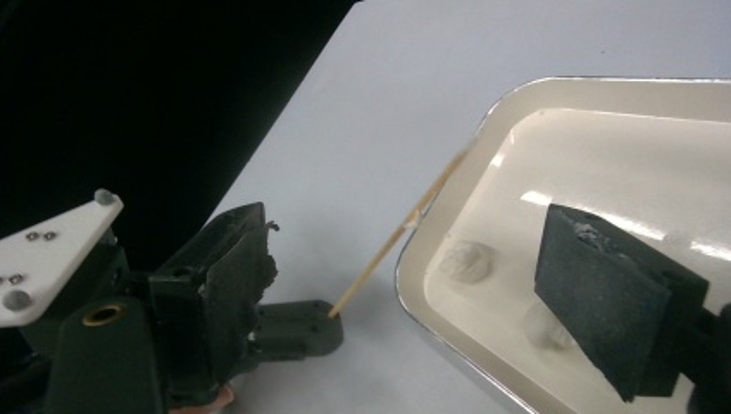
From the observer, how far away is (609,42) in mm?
214

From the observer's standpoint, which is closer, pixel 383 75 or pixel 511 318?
pixel 511 318

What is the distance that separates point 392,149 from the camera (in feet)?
0.976

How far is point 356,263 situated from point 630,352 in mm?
204

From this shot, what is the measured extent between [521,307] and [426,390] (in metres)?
0.063

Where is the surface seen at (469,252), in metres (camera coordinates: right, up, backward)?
(0.057, -0.025, -0.202)

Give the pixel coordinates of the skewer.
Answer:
(380, 254)

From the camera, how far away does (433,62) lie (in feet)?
1.036

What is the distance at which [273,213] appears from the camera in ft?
1.225

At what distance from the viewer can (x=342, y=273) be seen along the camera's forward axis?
0.880ft

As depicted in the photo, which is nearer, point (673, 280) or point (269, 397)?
point (673, 280)

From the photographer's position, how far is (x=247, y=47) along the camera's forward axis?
0.931m

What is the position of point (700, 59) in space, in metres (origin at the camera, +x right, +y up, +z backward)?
(0.159, 0.070, -0.176)

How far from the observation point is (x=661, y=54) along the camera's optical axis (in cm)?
19.0

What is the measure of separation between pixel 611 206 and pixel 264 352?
0.568ft

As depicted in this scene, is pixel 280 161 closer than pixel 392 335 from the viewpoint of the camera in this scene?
No

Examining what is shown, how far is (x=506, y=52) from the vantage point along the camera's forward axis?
0.866 ft
